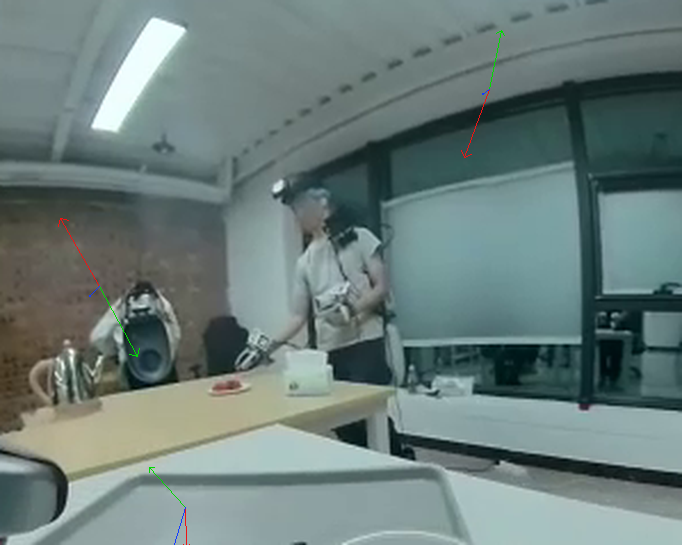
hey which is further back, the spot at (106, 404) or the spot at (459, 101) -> the spot at (459, 101)
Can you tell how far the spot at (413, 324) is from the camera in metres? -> 2.92 m
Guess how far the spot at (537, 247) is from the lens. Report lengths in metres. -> 2.26 m
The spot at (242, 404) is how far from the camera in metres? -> 0.93 m
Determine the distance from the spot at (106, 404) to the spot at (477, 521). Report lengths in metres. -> 1.34 m
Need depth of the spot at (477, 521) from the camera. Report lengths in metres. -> 0.24 m
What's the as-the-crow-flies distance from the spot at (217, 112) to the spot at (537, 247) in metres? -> 2.92 m
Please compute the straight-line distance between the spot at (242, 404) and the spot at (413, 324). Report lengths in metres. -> 2.18 m
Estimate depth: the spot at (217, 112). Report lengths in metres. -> 3.21 m
